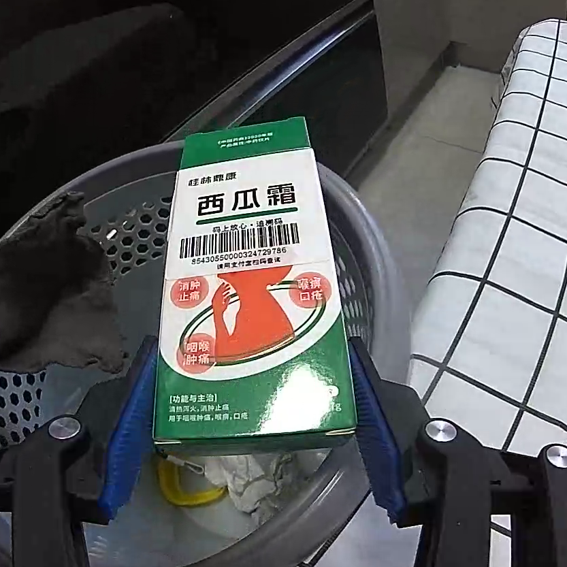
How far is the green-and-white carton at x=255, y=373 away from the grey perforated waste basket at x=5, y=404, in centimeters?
Roughly 22.0 centimeters.

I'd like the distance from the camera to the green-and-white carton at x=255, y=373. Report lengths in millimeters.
102 millimeters, roughly.

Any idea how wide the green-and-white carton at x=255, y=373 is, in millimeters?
Looks like 49 millimeters.

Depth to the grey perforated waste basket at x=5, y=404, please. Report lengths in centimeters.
That's 23.1 centimeters.

